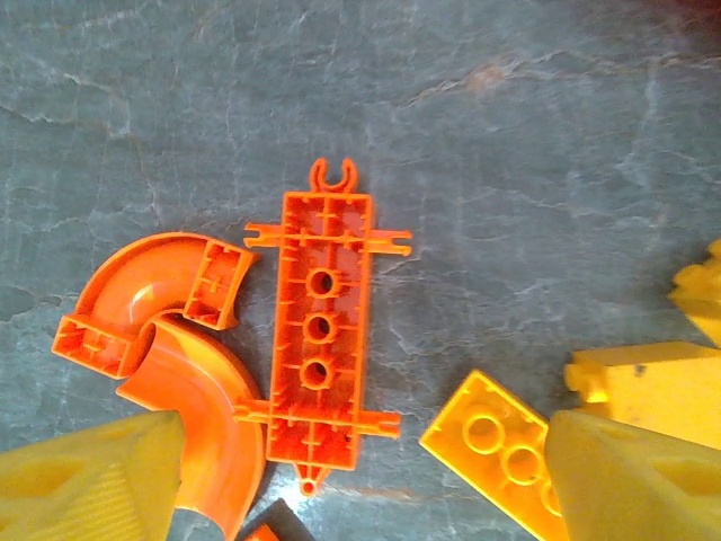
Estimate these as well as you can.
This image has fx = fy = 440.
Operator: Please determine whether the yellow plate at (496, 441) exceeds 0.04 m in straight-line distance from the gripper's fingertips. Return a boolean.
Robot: True
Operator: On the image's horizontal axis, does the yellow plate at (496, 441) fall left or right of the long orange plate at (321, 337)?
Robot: Right
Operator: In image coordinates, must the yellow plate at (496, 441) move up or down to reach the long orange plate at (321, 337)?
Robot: Up
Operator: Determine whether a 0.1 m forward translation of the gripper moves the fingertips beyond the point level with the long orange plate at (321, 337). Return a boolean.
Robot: True
